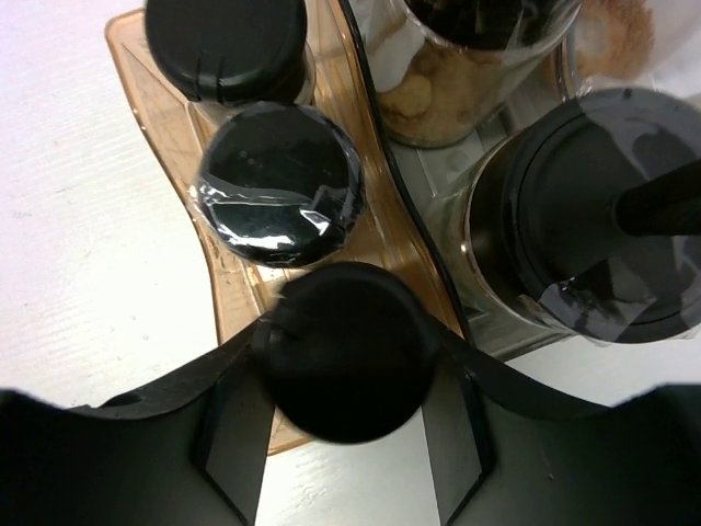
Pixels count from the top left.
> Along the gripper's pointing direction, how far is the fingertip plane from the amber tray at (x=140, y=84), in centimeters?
Looks like 12 centimeters.
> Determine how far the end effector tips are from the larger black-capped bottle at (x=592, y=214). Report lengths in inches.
Something like 3 inches.
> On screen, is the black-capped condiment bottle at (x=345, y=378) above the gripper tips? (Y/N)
N.
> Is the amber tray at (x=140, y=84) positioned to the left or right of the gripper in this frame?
Left, I think.
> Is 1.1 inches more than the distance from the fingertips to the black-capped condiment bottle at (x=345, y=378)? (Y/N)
N
